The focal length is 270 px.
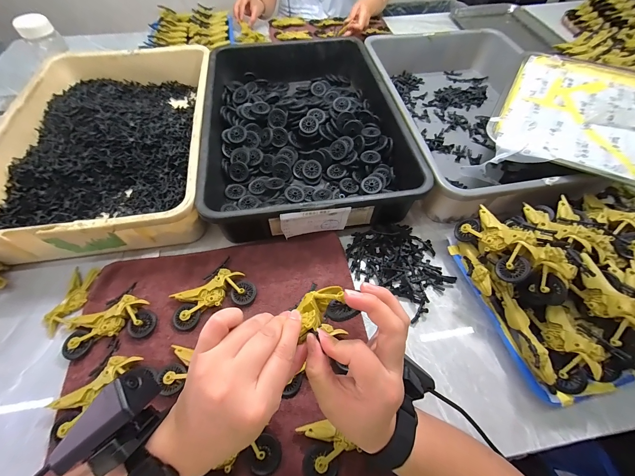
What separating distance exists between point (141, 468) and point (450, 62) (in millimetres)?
974

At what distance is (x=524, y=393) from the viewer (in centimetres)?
35.0

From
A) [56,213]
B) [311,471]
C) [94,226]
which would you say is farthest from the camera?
[56,213]

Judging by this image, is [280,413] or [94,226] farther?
[94,226]

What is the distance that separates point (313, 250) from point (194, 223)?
19.9 centimetres

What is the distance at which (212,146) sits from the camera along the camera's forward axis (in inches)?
19.01

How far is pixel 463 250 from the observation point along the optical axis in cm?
41.5

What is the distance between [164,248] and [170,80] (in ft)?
1.611

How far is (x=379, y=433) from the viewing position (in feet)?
0.729

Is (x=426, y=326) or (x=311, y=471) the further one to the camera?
(x=426, y=326)

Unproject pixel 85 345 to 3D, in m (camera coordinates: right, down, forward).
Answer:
(-0.315, 0.146, 0.363)

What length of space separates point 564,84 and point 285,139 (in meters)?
0.570

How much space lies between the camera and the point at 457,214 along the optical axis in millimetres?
463

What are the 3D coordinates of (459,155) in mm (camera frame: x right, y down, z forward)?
(304, -177, 572)

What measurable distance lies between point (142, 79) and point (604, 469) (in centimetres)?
140.4

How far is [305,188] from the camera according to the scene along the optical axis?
20.35 inches

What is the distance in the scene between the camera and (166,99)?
2.241ft

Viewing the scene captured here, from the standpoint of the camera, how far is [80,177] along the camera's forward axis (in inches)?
19.15

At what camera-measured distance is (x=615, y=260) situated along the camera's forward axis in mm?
357

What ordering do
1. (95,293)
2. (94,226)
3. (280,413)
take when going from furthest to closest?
1. (95,293)
2. (94,226)
3. (280,413)

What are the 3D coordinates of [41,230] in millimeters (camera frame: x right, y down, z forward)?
(-370, -10, 359)

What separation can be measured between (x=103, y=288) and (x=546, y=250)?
0.622 meters

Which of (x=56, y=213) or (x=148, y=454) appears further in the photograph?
(x=56, y=213)
